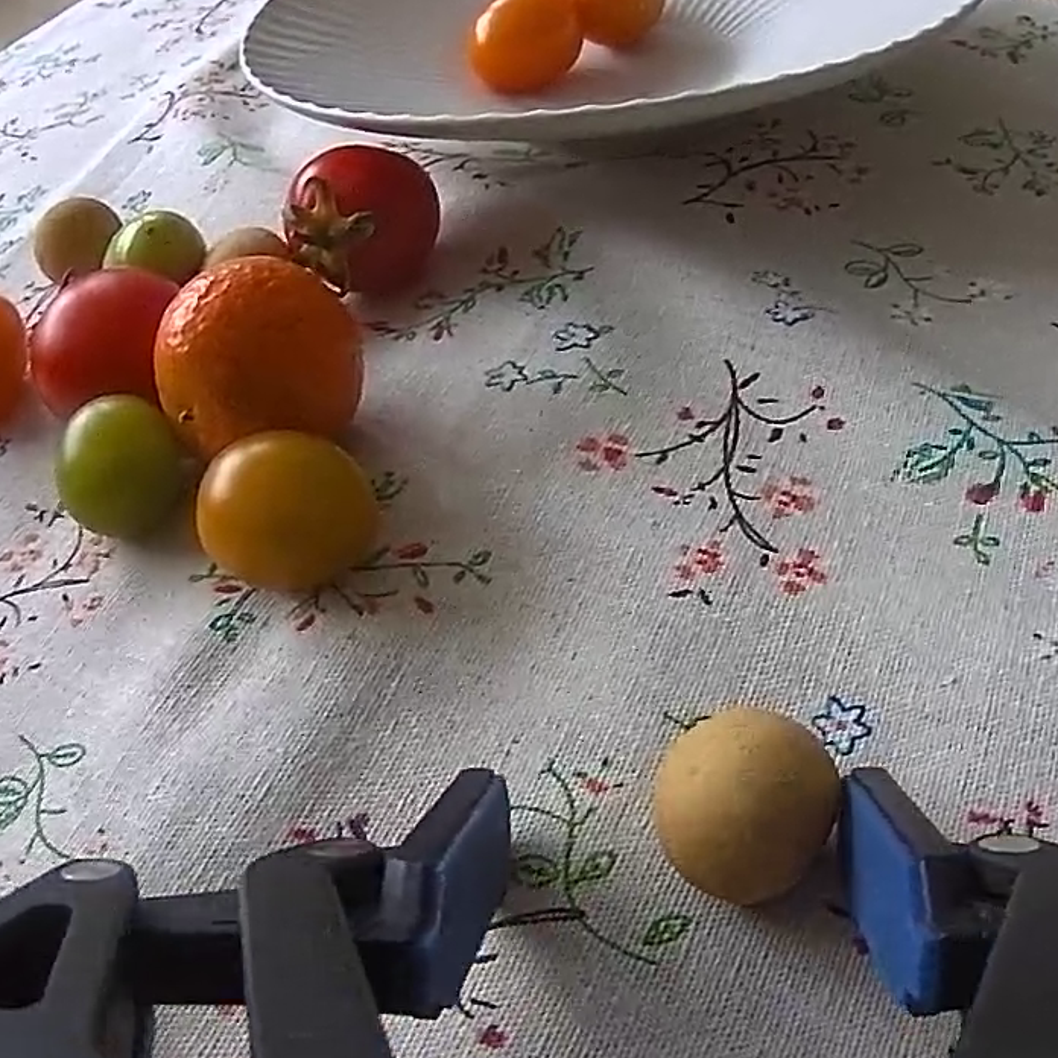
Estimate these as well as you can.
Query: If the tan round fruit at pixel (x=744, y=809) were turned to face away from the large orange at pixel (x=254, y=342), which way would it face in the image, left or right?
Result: right
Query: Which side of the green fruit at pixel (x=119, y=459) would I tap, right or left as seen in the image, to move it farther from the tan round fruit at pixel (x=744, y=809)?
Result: right
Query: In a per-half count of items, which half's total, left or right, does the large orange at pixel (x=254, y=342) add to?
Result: left
